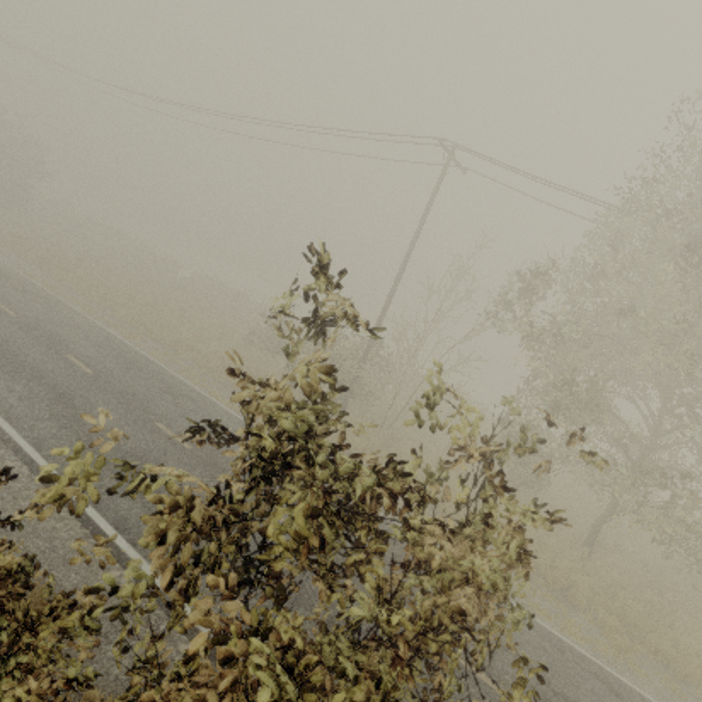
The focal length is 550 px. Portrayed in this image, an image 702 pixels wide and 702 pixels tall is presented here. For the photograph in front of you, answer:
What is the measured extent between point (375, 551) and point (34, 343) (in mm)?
16822

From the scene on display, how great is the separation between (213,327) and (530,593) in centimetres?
2234

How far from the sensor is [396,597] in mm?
5331

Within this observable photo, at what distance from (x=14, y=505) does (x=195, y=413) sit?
723 centimetres

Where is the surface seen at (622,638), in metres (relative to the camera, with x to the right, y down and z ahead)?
(6.81, 7.20, 12.62)

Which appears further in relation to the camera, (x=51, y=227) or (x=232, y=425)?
(x=51, y=227)

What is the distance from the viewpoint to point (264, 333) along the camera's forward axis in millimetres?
31073

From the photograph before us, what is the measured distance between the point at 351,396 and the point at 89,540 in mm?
16679

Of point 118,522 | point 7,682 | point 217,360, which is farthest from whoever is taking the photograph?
point 217,360

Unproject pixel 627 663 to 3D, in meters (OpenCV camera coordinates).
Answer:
(6.74, 7.62, 12.22)

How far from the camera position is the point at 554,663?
1077 cm

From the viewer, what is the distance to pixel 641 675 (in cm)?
1188

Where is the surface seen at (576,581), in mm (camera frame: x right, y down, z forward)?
(6989, 7155, 15816)

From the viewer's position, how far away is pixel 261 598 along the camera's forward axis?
5018mm

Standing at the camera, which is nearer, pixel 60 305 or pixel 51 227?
pixel 60 305

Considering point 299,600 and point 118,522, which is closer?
point 299,600

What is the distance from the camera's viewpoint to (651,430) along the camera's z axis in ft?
58.6

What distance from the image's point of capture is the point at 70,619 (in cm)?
399

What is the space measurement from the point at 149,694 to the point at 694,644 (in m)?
15.2

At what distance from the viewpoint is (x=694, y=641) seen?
13.4 m

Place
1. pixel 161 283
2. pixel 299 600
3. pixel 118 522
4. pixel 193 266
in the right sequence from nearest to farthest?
pixel 299 600
pixel 118 522
pixel 161 283
pixel 193 266
